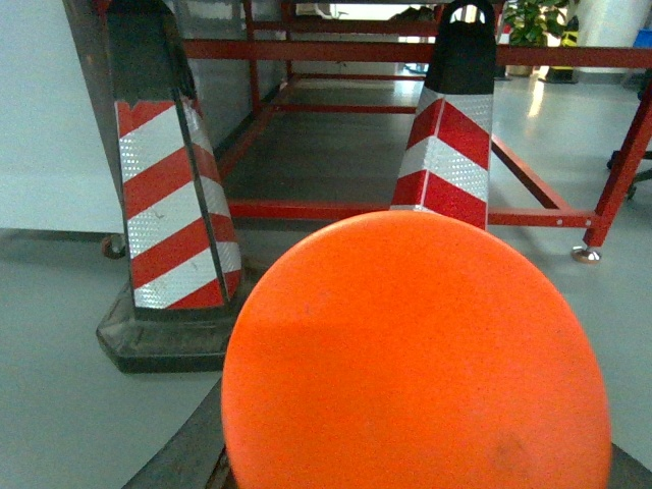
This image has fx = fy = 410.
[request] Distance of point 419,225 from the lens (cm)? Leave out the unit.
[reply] 7.1
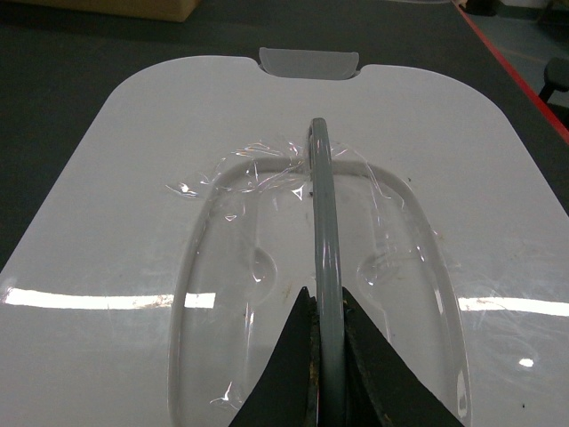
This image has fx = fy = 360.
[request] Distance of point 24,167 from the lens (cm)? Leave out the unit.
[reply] 44.5
